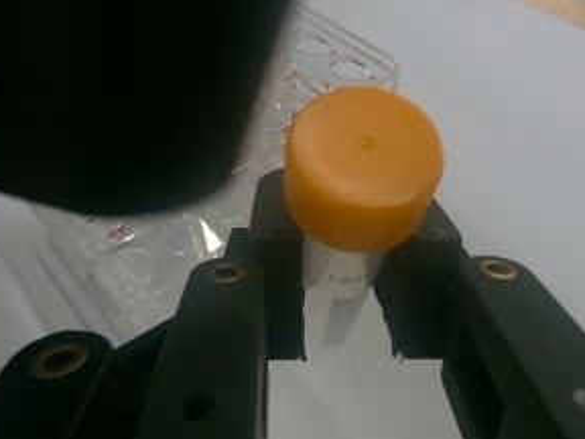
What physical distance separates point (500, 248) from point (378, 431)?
112 millimetres

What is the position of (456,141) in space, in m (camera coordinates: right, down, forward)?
(0.101, -0.049, 0.270)

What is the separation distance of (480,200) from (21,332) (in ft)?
0.768

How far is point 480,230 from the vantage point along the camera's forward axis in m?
0.231

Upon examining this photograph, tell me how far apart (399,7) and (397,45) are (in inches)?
2.32

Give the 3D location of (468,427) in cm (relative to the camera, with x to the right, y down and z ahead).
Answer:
(2.8, 3.3, 7.0)

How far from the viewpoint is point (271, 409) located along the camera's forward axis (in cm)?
17.7

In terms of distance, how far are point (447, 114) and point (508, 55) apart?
3.67 inches

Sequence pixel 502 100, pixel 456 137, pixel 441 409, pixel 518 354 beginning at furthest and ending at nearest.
pixel 502 100 → pixel 456 137 → pixel 441 409 → pixel 518 354

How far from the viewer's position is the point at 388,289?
87mm

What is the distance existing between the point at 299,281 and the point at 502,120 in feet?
0.840

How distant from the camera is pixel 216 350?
5.7 centimetres

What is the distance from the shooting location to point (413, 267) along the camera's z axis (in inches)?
3.07

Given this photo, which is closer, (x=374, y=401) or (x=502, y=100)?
(x=374, y=401)

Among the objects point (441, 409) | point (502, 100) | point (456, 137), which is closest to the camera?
point (441, 409)

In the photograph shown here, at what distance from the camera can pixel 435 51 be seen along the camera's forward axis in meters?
0.325

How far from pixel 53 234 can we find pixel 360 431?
170 millimetres

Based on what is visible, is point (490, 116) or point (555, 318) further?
point (490, 116)

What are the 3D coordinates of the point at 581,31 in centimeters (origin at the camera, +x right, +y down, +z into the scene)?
(23.7, -15.4, 34.9)

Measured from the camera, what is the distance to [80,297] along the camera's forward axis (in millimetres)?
202

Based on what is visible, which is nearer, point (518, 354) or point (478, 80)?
point (518, 354)

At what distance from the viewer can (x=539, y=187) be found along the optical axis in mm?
250

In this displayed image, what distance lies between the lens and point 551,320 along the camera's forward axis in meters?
0.061
